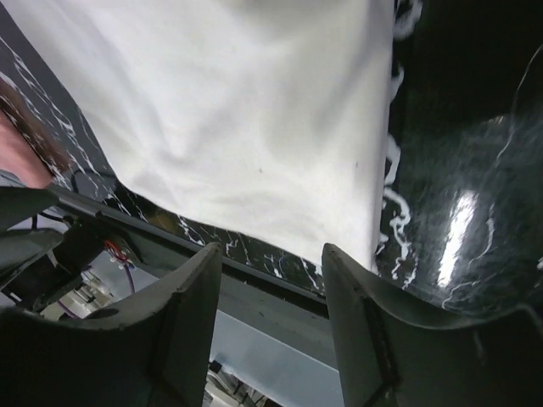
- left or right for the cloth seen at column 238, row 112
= left
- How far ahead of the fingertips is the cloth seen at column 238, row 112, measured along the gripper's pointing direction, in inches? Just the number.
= 3
